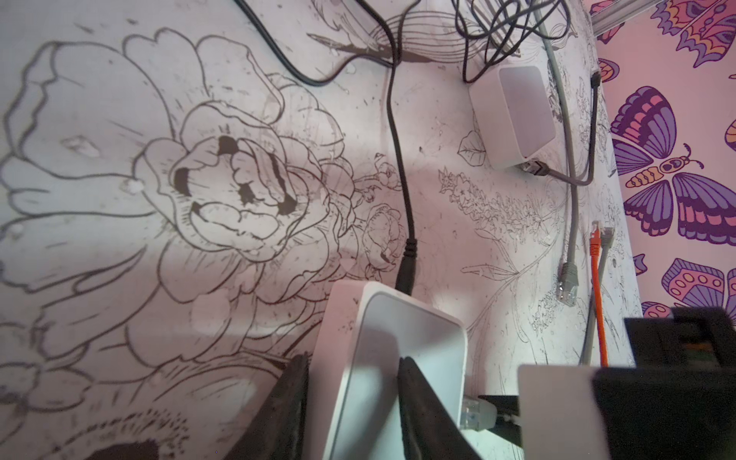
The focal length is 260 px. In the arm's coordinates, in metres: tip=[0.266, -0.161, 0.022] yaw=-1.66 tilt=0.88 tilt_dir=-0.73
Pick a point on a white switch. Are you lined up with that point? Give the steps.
White switch: at (398, 326)
Where the gripper would land, going straight down: (351, 374)
Gap right in the picture ≈ 0.015 m
Gap up in the picture ≈ 0.015 m
Picture right, in the arm's axes = (cos(yaw), sin(yaw)) = (cos(-1.66), sin(-1.66)) = (-0.089, -0.996)
Picture up, in the arm's axes = (-sin(yaw), cos(yaw)) = (0.996, -0.089)
Move = gap right · picture right + gap up · picture up = 0.015 · (-0.089, -0.996) + 0.015 · (0.996, -0.089) = (0.014, -0.016) m
Target = tip + move = (0.266, -0.161) + (0.014, -0.016) = (0.280, -0.177) m
Distance to move = √(0.014² + (-0.016)²) = 0.021 m
Lined up (within 0.02 m)? 0.021 ≥ 0.02, so no
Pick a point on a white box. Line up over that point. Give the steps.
White box: at (514, 119)
Where the gripper would land, going straight down: (351, 374)
Gap right in the picture ≈ 0.139 m
Gap up in the picture ≈ 0.139 m
Picture right, in the arm's axes = (cos(yaw), sin(yaw)) = (cos(-1.66), sin(-1.66)) = (-0.089, -0.996)
Picture up, in the arm's axes = (-sin(yaw), cos(yaw)) = (0.996, -0.089)
Move = gap right · picture right + gap up · picture up = 0.139 · (-0.089, -0.996) + 0.139 · (0.996, -0.089) = (0.126, -0.151) m
Target = tip + move = (0.266, -0.161) + (0.126, -0.151) = (0.392, -0.312) m
Distance to move = √(0.126² + (-0.151)²) = 0.197 m
Lined up to begin with (within 0.02 m)? 0.197 ≥ 0.02, so no
